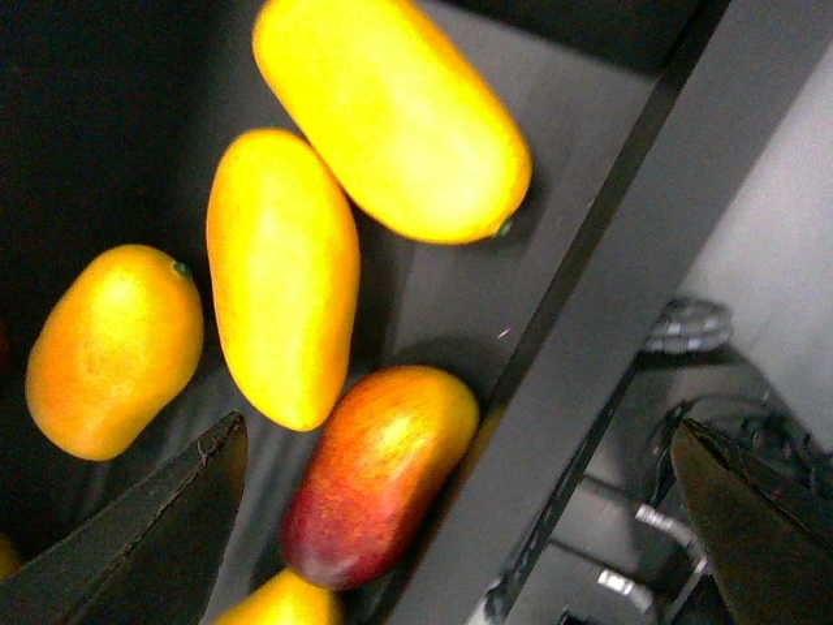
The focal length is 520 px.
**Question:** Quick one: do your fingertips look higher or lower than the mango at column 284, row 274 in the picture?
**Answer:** Lower.

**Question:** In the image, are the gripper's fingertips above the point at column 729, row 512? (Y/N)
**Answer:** Y.

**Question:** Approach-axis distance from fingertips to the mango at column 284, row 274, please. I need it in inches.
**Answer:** 3.9

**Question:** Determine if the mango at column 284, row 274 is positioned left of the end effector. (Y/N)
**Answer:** Y.

